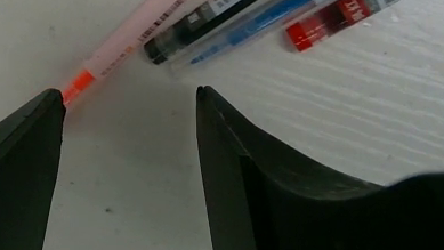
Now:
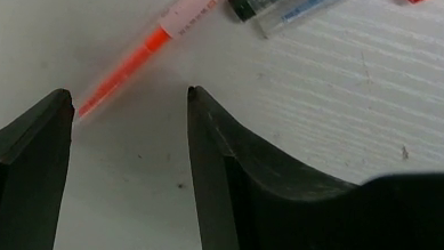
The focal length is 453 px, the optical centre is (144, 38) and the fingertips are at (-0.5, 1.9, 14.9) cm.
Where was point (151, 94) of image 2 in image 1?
[80, 128]
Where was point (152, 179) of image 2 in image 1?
[83, 204]
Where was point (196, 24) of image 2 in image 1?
[116, 66]
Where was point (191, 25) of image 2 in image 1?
[111, 67]
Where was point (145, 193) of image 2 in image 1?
[78, 216]
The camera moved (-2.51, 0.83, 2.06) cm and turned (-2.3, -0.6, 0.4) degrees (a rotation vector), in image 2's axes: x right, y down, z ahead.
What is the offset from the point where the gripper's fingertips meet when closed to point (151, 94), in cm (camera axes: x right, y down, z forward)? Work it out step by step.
Same point in image 1: (80, 128)
Lens distortion: small
Without the rotation = (80, 128) rotated by (2.3, 0.6, -0.4) degrees = (86, 110)
Disparity in x = 86 - 151 = -65 px
Pixels from centre = 86 - 144 = -58 px
Depth = (focal length × move right - pixels from centre × move ahead) / disparity = (453 × (-2.51) - (-58) × 2.06) / (-65) = (-1137.03 - (-119.48)) / (-65) = -1017.55 / (-65) = 15.7 cm
Right of the camera = (x - centre x) × depth / focal length = (151 - 144) × 15.7 / 453 = 0.2 cm
Down from the camera = (y - centre y) × depth / focal length = (94 - 38) × 15.7 / 453 = 1.9 cm
From the fingertips = (right, down, depth) - fingertips = (0.2, 1.9, 15.7) - (-0.5, 1.9, 14.9) = (0.7, 0.0, 0.8) cm
Between the fingers? yes
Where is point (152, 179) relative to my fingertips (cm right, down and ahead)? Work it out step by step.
Same point in image 1: (83, 204)
Lens distortion: small
Without the rotation = (83, 204) rotated by (2.3, 0.6, -0.4) degrees = (90, 184)
Disparity in x = 90 - 152 = -62 px
Pixels from centre = 90 - 144 = -54 px
Depth = (focal length × move right - pixels from centre × move ahead) / disparity = (453 × (-2.51) - (-54) × 2.06) / (-62) = (-1137.03 - (-111.24)) / (-62) = -1025.79 / (-62) = 16.5 cm
Right of the camera = (x - centre x) × depth / focal length = (152 - 144) × 16.5 / 453 = 0.3 cm
Down from the camera = (y - centre y) × depth / focal length = (179 - 38) × 16.5 / 453 = 5.1 cm
From the fingertips = (right, down, depth) - fingertips = (0.3, 5.1, 16.5) - (-0.5, 1.9, 14.9) = (0.8, 3.2, 1.6) cm
Between the fingers? no
